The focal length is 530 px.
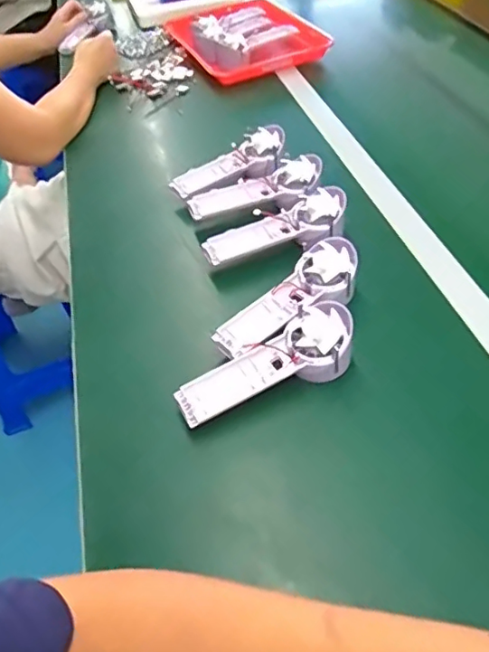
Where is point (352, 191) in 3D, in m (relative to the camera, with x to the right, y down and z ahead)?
(0.150, -0.189, 0.742)

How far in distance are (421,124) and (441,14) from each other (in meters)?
0.34

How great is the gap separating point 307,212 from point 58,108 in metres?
0.48

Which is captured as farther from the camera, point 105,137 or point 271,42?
point 271,42

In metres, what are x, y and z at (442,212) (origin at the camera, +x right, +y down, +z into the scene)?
(0.582, -0.334, 1.567)

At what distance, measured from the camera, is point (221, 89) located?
3.083ft

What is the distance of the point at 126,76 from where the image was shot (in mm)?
1001

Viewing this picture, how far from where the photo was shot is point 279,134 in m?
0.73

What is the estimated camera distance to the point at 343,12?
64.07 inches

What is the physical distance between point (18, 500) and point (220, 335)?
3.216 ft

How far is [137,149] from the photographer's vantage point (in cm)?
86.3

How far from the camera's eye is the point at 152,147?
851 millimetres

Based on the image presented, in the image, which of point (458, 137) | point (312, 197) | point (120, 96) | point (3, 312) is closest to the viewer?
point (312, 197)

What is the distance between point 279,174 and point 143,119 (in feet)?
1.14

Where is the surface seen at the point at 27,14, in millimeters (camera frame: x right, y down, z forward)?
(-716, -1027, 1707)

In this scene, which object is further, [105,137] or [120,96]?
[120,96]

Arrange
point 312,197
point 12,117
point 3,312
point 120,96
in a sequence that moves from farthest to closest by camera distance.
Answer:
point 3,312 → point 120,96 → point 12,117 → point 312,197

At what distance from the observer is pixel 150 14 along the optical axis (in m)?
1.17

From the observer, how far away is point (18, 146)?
81.8cm

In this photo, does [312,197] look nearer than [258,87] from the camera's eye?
Yes

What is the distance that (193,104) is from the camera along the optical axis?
0.92 m

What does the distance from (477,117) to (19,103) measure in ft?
3.88

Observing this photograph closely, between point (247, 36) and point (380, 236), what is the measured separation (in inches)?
23.79
